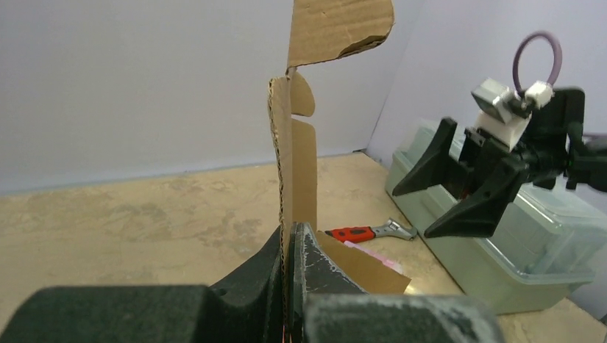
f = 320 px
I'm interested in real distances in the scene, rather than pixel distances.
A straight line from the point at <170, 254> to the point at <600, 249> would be 69.7 cm long.
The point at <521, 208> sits 49.5 cm from the camera.
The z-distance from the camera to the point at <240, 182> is 70.4 cm.
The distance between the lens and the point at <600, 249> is 50.5 cm.
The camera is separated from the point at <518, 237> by 49.5 cm.
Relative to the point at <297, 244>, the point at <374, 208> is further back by 64.3 cm.
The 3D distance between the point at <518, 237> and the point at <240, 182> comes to 53.6 cm.
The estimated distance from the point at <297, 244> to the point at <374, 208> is 66.9 cm.
